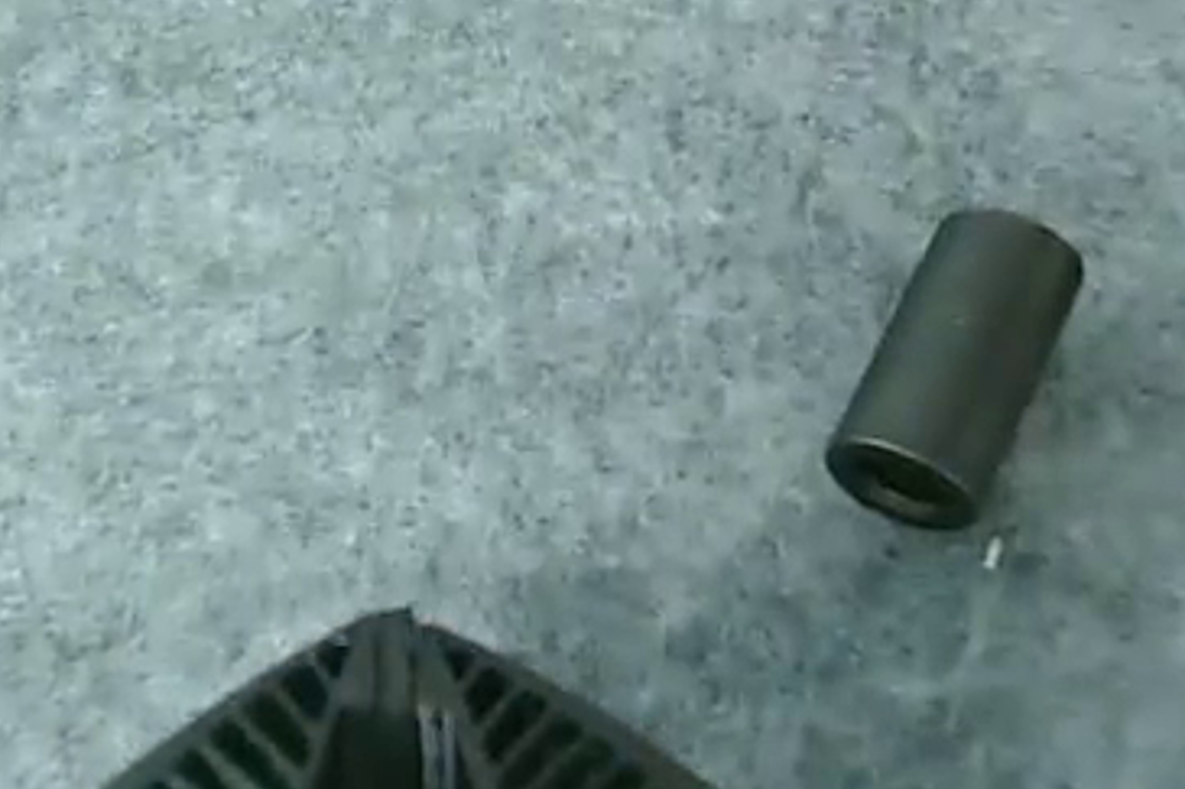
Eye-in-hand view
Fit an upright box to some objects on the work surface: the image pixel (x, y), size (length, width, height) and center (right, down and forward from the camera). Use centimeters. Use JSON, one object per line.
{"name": "black metal cylinder", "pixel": [956, 368], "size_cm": [3.4, 1.7, 1.6], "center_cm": [4.1, -0.2, 17.2]}

